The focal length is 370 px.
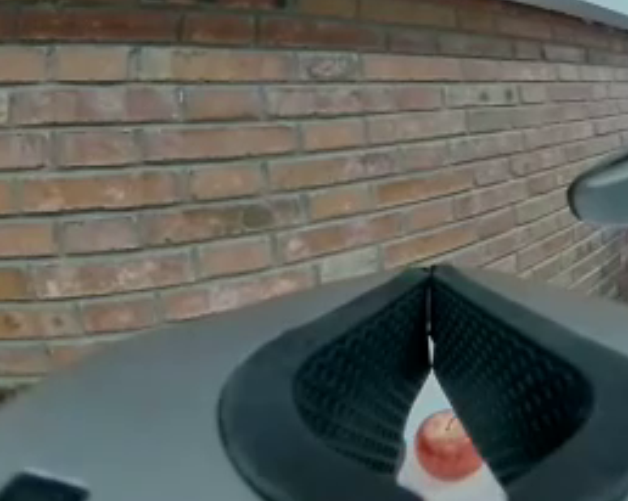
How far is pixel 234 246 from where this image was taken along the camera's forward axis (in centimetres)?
60.8

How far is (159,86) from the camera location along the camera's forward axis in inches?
20.03

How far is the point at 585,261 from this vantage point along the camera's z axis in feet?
3.188

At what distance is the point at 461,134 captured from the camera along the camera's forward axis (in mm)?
700

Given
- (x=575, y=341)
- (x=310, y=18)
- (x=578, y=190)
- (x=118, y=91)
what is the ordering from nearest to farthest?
(x=575, y=341) < (x=578, y=190) < (x=118, y=91) < (x=310, y=18)

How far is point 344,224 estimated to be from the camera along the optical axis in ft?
2.159

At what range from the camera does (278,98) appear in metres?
0.566

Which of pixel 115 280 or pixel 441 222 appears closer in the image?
pixel 115 280

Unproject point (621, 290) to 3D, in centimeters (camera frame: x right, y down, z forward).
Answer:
(108.1, 24.3, 110.8)

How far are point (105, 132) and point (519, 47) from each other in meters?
0.883

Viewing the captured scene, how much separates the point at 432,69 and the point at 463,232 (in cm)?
35.7

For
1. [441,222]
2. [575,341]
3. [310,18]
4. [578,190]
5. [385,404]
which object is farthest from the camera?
[441,222]

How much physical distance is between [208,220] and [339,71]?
32.3cm

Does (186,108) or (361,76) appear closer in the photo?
(186,108)

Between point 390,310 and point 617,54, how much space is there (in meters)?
1.444

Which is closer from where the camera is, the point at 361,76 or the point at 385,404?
the point at 385,404

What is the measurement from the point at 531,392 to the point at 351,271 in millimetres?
610

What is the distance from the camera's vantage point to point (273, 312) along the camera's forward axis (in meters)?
0.100

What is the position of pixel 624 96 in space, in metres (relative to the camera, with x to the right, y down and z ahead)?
(1.098, -0.475, 0.925)

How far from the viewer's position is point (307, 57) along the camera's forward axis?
559 millimetres

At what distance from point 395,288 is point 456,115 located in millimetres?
694

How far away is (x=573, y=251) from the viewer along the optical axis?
93.3 cm

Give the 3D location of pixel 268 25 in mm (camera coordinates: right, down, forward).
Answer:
(-91, -346, 526)
